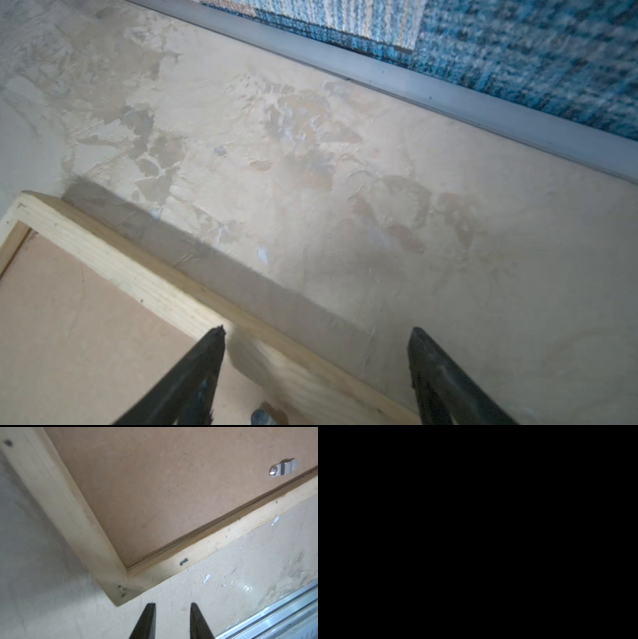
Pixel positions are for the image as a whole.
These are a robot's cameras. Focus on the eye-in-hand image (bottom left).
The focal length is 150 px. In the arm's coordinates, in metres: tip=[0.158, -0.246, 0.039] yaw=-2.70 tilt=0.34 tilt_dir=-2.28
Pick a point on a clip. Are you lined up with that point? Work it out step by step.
Clip: pixel (283, 467)
Spot straight below the gripper: (157, 577)
Gap right in the picture ≈ 0.098 m
Gap up in the picture ≈ 0.080 m
Picture right, in the arm's axes = (cos(yaw), sin(yaw)) = (cos(-2.70), sin(-2.70)) = (-0.904, -0.427)
Picture up, in the arm's axes = (-sin(yaw), cos(yaw)) = (0.427, -0.904)
Move = gap right × picture right + gap up × picture up = 0.098 × (-0.904, -0.427) + 0.080 × (0.427, -0.904) = (-0.054, -0.114) m
Goal = tip + move = (0.158, -0.246) + (-0.054, -0.114) = (0.104, -0.360) m
Length of the move = √((-0.054)² + (-0.114)²) = 0.126 m
Lined up (within 0.02 m)? 0.126 ≥ 0.02, so no
